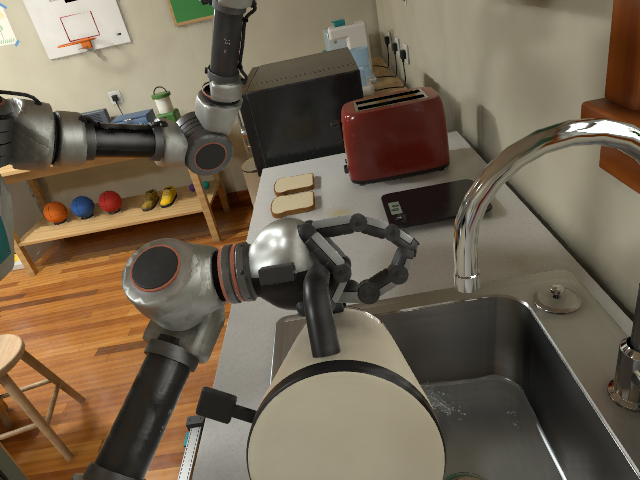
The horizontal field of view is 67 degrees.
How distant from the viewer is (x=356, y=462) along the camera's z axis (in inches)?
14.70

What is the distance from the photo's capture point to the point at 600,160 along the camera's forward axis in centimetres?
68.4

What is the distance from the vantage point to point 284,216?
120.0 cm

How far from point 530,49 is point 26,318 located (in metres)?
2.972

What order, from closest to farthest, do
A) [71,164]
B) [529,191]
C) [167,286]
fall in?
[167,286]
[71,164]
[529,191]

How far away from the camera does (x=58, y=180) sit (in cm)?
353.3

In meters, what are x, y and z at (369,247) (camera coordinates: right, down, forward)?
(0.103, 0.016, 0.994)

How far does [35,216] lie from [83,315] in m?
1.294

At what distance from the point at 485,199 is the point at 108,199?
10.547 feet

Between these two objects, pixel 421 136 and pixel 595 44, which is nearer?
pixel 595 44

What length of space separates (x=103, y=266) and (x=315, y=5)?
2181 millimetres

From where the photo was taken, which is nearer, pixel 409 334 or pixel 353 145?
pixel 409 334

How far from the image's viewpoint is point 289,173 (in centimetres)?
145.4

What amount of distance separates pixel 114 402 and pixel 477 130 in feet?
5.947

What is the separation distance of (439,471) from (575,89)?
25.36 inches

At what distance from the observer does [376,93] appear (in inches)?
90.04

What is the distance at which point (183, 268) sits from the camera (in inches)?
17.76

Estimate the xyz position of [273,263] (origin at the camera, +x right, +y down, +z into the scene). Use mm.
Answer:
(-43, 22, 441)

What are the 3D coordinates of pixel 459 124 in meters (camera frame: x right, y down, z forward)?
(0.438, -0.362, 1.504)

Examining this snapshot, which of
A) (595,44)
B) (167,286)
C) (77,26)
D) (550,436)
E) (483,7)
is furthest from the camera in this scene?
(77,26)

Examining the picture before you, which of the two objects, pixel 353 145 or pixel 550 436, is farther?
pixel 353 145

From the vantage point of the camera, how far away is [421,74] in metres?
1.965

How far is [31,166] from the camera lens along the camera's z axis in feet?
2.559
